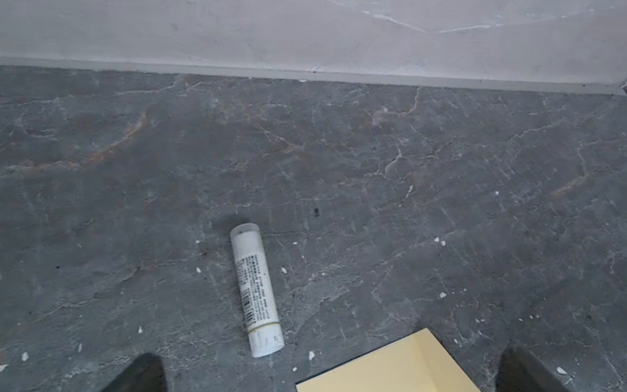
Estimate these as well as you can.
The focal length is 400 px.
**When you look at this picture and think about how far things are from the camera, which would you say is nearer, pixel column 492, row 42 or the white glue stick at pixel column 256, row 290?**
the white glue stick at pixel column 256, row 290

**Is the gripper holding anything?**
No, the gripper doesn't appear to be holding anything.

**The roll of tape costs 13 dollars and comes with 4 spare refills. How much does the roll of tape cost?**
The roll of tape costs 13 dollars.

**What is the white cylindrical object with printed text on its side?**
It looks like a glue stick or a similar small tube.

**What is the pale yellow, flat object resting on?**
It is resting on a dark grey, marble-patterned surface.

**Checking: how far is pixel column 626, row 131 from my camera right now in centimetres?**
about 58.2 cm

